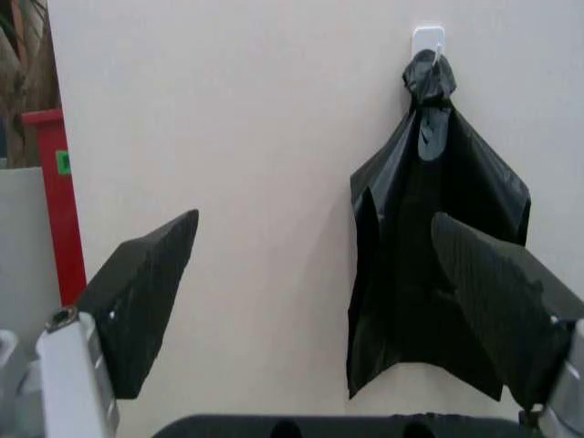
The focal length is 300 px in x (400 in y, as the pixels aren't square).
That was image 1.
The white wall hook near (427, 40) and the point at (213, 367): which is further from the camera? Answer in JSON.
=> {"estimate": "point at (213, 367)"}
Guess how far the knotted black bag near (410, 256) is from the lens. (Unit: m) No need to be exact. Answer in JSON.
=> {"estimate_m": 0.49}
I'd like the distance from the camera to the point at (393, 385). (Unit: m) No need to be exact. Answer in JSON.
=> {"estimate_m": 0.57}
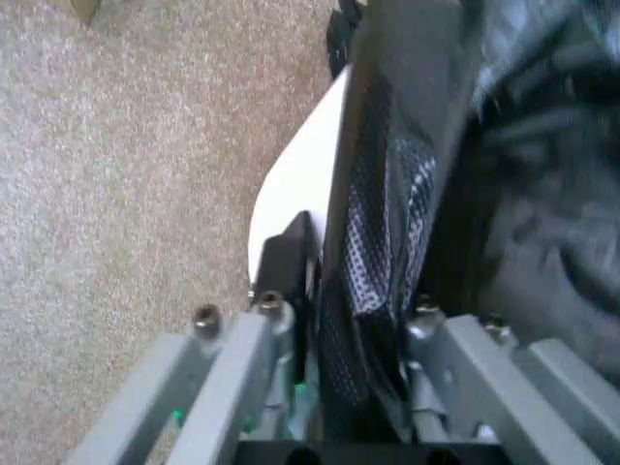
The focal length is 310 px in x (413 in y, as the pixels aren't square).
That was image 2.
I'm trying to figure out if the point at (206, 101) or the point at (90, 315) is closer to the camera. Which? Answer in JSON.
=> {"estimate": "point at (90, 315)"}
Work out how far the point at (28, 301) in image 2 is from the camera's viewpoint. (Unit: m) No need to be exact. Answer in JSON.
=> {"estimate_m": 0.26}
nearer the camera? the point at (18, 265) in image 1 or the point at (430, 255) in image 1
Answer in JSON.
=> {"estimate": "point at (430, 255) in image 1"}
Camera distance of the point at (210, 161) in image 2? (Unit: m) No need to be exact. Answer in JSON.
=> {"estimate_m": 0.32}
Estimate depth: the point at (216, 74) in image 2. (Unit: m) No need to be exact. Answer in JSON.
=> {"estimate_m": 0.32}
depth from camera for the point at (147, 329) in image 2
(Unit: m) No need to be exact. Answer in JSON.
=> {"estimate_m": 0.29}
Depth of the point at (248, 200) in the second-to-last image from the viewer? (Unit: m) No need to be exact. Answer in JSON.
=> {"estimate_m": 0.50}
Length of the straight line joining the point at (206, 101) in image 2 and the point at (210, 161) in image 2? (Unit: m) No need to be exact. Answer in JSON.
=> {"estimate_m": 0.05}
